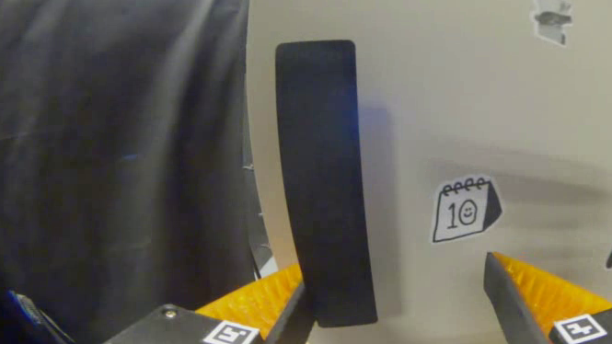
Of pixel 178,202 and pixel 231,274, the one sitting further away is pixel 231,274.
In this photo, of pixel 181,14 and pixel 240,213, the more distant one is pixel 240,213.
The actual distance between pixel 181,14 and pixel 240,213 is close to 77.3 cm.
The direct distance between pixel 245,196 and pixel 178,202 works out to 24.0 cm.
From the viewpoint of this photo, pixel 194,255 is 96.5 cm away.
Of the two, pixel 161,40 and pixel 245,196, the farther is pixel 245,196.
